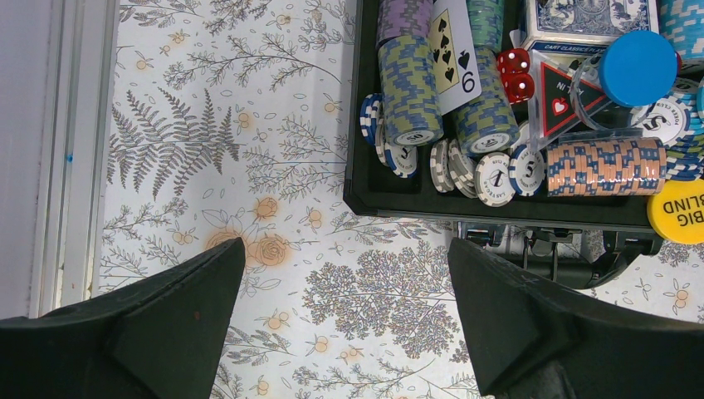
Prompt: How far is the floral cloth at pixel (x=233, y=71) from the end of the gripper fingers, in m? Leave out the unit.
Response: 0.244

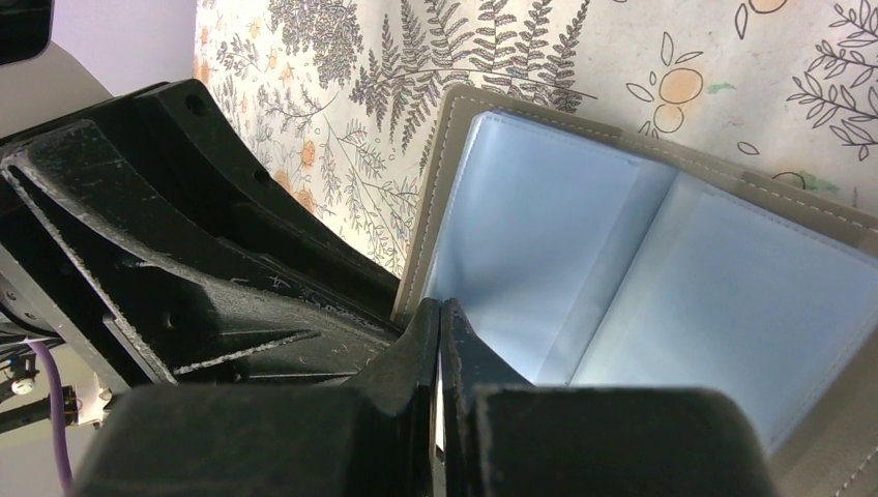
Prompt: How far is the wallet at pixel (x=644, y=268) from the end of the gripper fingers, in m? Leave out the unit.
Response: 0.065

